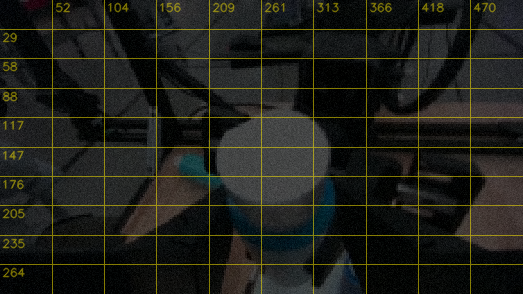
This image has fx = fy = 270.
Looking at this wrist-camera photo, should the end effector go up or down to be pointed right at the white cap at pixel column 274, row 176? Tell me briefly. That's a move up.
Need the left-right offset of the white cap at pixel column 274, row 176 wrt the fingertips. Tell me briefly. Estimate: 0.7 centimetres left.
